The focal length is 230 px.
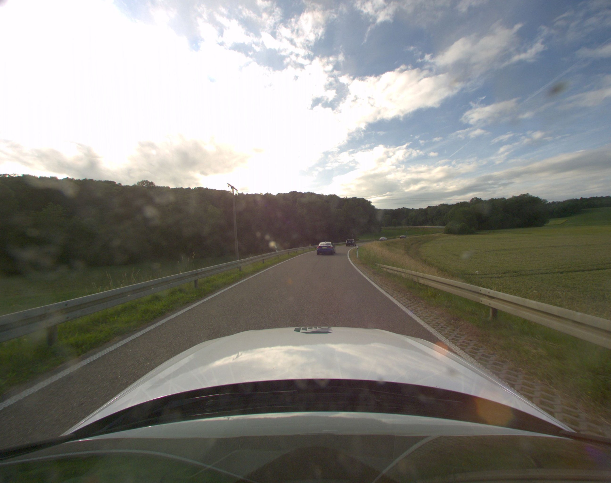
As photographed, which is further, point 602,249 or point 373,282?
point 602,249

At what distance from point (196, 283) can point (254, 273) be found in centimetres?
333

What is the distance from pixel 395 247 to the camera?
64274mm

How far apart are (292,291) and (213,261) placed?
7787cm

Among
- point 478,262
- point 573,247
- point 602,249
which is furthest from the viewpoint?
point 573,247

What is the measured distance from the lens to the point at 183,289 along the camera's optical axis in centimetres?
688

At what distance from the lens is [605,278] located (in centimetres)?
2268

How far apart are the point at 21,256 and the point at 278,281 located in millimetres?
103125

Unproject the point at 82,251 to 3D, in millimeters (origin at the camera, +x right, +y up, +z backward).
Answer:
(-74608, -3635, -75174)

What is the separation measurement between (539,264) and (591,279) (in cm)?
898

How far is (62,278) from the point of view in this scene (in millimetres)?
54283

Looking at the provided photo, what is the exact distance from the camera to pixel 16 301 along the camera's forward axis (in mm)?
29684

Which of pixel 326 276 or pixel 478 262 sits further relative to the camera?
pixel 478 262

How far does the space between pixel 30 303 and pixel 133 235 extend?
58.1 m

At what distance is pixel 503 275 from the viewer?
27.1 m

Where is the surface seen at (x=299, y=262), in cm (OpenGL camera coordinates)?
(-75, -155, -1586)

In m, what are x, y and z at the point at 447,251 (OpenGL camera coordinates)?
(33.24, -2.62, -55.26)

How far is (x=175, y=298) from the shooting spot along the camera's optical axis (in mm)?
5882

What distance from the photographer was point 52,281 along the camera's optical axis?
50.7 m

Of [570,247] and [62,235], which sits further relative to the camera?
[62,235]

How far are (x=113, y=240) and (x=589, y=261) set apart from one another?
11519 centimetres

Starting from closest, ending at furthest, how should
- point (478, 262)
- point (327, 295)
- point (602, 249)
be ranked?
point (327, 295)
point (478, 262)
point (602, 249)

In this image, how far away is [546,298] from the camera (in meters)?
18.8
